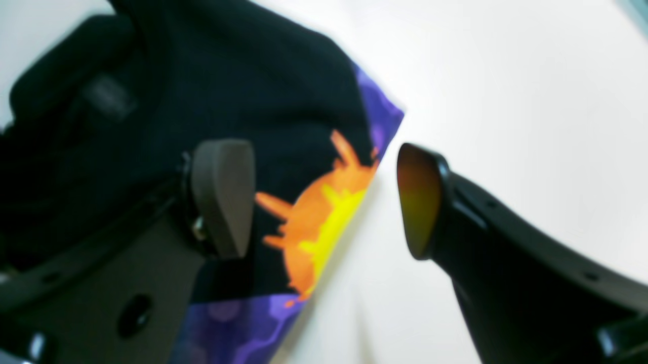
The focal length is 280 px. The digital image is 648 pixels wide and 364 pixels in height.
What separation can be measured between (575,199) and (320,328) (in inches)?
9.62

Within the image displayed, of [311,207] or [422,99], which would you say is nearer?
[311,207]

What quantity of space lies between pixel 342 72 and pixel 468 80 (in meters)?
0.164

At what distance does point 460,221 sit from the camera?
0.075 metres

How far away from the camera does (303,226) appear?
149mm

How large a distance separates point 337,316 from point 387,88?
0.192 meters

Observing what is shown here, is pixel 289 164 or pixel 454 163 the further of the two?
pixel 454 163

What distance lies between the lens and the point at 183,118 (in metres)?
0.164

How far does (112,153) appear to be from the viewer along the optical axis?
0.170m

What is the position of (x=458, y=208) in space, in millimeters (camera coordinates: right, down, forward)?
(37, 7, 76)

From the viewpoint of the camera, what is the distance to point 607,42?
298 millimetres

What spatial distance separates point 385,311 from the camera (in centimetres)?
20.1

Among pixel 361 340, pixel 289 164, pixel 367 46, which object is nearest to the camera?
pixel 289 164

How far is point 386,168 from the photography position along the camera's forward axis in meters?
0.228

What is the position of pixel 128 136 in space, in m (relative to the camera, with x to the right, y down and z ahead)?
(-0.121, -0.028, 0.170)

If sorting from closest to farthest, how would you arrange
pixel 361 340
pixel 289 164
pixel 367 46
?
pixel 289 164 → pixel 361 340 → pixel 367 46

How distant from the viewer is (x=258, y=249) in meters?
0.142

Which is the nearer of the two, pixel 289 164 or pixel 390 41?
pixel 289 164

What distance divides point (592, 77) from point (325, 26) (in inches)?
10.95

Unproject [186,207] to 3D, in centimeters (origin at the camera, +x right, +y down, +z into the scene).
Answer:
(-4.0, 0.7, 8.0)

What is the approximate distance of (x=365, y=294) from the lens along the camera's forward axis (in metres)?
0.202

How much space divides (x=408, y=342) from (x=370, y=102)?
16.8cm

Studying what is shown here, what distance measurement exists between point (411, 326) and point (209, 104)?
0.660 ft
